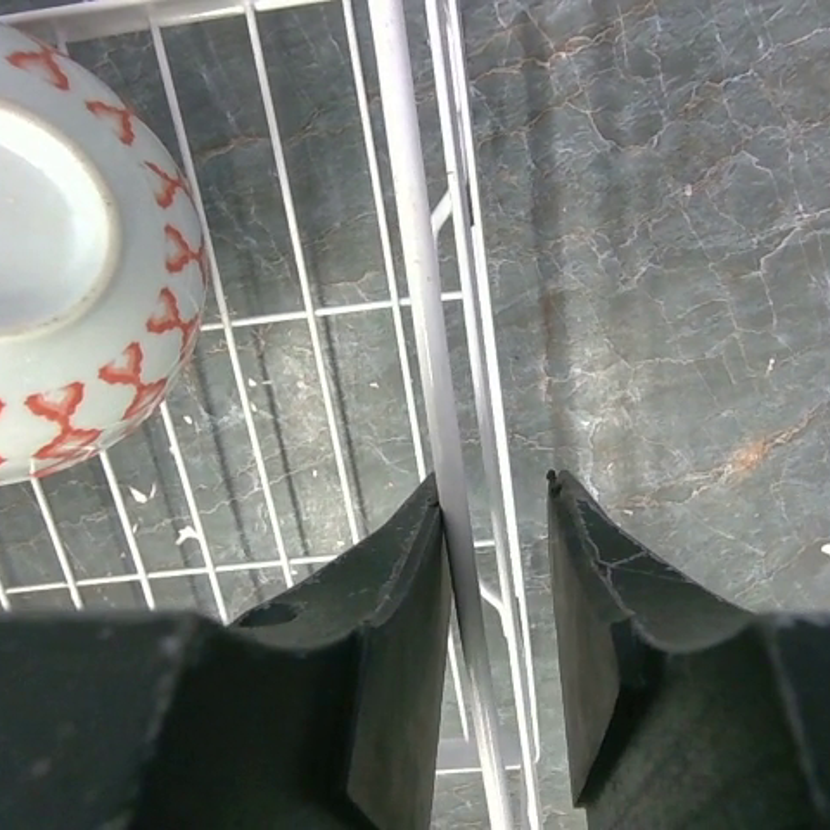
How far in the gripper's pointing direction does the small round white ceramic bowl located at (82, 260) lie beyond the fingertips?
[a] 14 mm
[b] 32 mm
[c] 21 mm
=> [b]
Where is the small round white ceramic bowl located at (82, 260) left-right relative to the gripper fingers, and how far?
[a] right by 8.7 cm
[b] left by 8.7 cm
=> [b]
